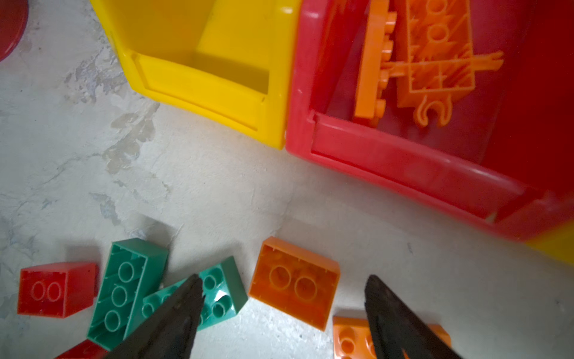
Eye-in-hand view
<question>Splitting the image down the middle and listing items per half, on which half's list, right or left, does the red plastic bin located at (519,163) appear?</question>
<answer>right</answer>
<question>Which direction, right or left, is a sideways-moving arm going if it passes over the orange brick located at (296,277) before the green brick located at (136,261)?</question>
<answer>left</answer>
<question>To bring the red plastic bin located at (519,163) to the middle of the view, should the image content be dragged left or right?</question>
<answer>left</answer>
